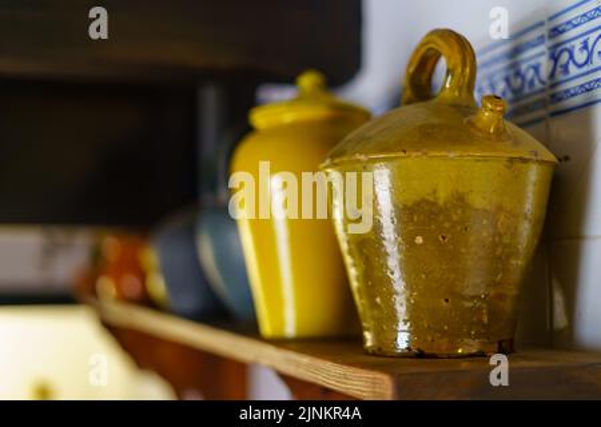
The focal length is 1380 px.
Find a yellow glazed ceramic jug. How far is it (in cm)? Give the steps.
Position in the image: (444, 214)
Edges: (436, 355), (452, 32)
Apparent size = √((452 - 436)² + (355 - 32)²) = 323 px
Real size ≈ 31.8 cm
Distance = focal length × real size / apparent size = 1380 × 31.8 / 323 = 135.9 cm
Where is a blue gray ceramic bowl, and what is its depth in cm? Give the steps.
Position in the image: (184, 268)
Edges: (170, 218), (199, 319)
Apparent size = √((199 - 170)² + (319 - 218)²) = 105 px
Real size ≈ 17.5 cm
Distance = focal length × real size / apparent size = 1380 × 17.5 / 105 = 230.0 cm
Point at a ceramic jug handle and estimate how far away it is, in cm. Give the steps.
Position in the image: (454, 70)
Edges: (417, 102), (462, 36)
Apparent size = √((462 - 417)² + (102 - 36)²) = 80 px
Real size ≈ 8.3 cm
Distance = focal length × real size / apparent size = 1380 × 8.3 / 80 = 143.2 cm
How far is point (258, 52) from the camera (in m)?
2.043
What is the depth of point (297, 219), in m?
1.617
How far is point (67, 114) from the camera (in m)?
2.986
